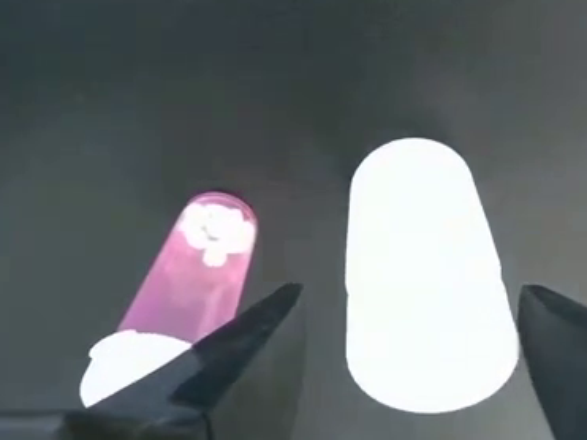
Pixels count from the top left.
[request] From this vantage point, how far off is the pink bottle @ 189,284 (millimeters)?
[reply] 126 mm.
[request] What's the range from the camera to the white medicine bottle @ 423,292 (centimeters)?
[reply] Maybe 9.0 cm.
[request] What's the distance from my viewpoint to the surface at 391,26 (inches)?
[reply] I'd say 5.1 in.
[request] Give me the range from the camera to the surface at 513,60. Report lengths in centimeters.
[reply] Somewhere near 13.0 cm.
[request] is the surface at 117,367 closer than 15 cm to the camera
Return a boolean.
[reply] True
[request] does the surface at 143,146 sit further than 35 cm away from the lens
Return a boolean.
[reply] False
